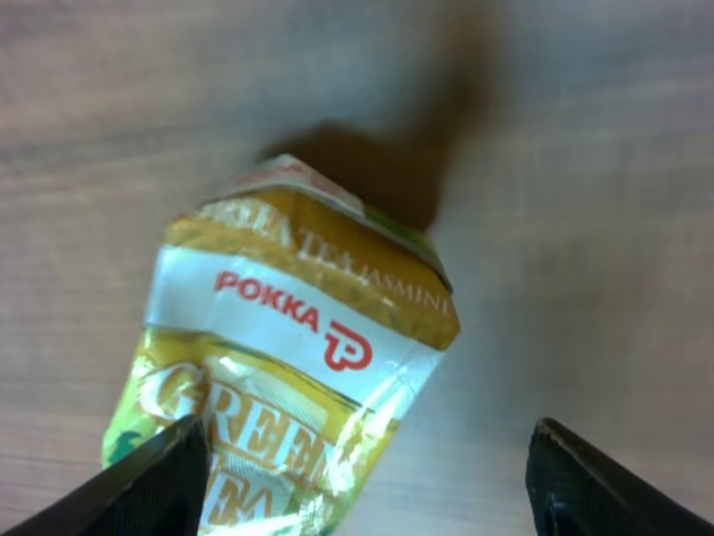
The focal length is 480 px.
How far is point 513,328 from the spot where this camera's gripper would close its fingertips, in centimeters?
5.3

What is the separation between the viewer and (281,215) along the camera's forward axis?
8.6 cm

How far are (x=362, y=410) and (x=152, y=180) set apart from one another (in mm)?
77

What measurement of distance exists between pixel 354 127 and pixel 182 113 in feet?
0.132

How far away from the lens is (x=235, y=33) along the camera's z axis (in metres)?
0.103

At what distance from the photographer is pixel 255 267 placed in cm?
8.7

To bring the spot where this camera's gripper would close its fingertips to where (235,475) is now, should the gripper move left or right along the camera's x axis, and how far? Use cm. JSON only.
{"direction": "left", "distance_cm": 2.5}

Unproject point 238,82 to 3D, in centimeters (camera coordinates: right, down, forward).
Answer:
(-2.6, -4.1, 10.7)

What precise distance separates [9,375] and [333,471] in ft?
0.411

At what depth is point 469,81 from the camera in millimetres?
101

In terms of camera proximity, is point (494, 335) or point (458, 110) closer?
point (458, 110)

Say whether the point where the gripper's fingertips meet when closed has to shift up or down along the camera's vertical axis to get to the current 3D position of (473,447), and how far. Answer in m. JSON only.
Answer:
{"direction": "down", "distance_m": 0.020}

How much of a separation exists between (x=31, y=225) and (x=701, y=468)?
20.0cm

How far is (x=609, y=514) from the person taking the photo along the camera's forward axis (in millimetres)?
64

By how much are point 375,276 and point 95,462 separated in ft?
0.465

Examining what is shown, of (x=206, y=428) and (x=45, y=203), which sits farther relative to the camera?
(x=45, y=203)

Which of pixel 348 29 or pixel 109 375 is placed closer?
pixel 348 29

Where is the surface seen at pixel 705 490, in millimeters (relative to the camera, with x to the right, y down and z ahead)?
(104, 66, 140)

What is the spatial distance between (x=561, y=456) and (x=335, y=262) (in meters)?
0.050

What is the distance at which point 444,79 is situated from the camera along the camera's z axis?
0.101m

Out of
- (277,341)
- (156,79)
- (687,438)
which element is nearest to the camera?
(277,341)

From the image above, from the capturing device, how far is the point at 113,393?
0.505 ft

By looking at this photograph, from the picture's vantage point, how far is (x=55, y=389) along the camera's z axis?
6.17 inches

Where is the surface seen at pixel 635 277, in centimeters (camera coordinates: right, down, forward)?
(6.7, 0.2, 11.5)

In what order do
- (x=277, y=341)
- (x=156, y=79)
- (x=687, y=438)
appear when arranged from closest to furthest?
(x=277, y=341) < (x=156, y=79) < (x=687, y=438)

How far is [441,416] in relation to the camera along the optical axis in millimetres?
141

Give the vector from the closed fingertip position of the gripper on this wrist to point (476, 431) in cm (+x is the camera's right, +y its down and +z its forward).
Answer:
(3.4, 1.4, 4.6)
